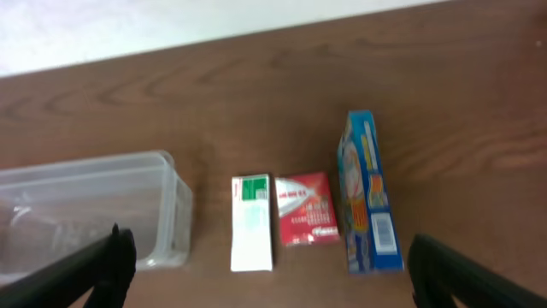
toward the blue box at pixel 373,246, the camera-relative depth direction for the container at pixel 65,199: closer
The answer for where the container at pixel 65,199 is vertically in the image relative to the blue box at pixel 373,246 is up.
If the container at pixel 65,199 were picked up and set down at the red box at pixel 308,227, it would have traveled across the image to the right.
